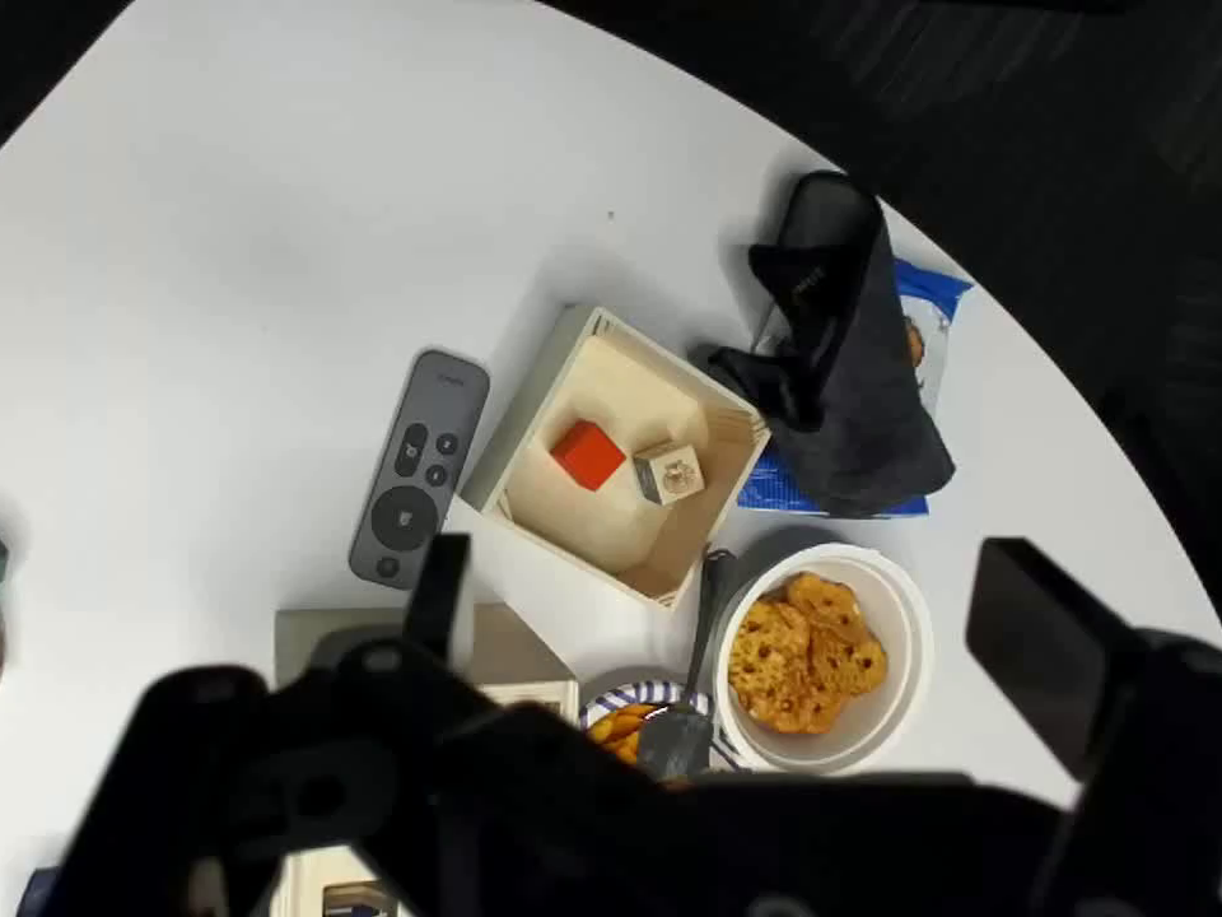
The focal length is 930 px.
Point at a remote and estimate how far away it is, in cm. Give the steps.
Location: (420, 468)
Edges: (381, 584), (457, 356)
Size in pixels = sqrt((457 - 381)**2 + (584 - 356)**2) = 240 px
Actual size ~ 14.1 cm
Distance from the camera = focal length * actual size / size in pixels = 930 * 14.1 / 240 = 54.6 cm
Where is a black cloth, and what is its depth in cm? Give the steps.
Location: (852, 371)
Edges: (775, 236), (854, 518)
Size in pixels = sqrt((854 - 775)**2 + (518 - 236)**2) = 293 px
Actual size ~ 18.3 cm
Distance from the camera = focal length * actual size / size in pixels = 930 * 18.3 / 293 = 58.1 cm
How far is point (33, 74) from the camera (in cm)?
115.0
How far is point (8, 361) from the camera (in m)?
0.492
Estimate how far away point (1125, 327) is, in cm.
165.3
